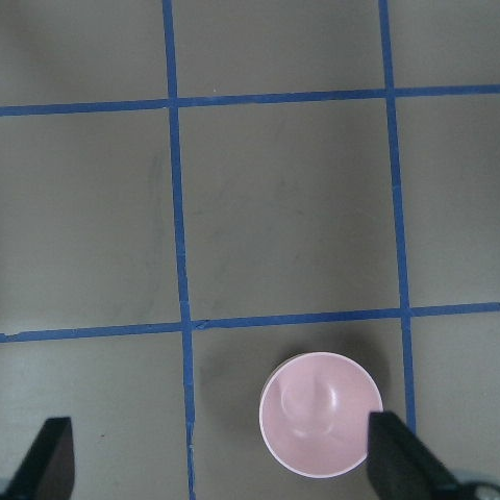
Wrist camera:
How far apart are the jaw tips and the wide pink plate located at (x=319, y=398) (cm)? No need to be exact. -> 38cm
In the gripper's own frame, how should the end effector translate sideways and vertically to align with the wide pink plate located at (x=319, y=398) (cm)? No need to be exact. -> 13cm to the right, 13cm down
